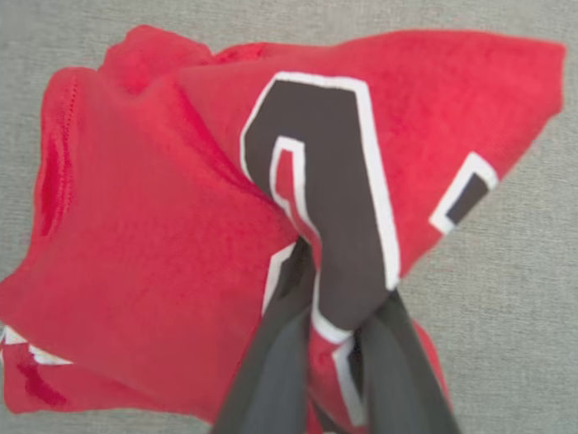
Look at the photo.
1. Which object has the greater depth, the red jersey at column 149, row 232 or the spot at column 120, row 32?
spot at column 120, row 32
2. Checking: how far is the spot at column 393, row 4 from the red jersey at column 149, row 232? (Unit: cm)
20.5
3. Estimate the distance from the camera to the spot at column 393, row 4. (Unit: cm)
24.7
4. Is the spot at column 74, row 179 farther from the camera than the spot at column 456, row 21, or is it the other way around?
spot at column 456, row 21
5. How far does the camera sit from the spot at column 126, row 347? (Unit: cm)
16.0
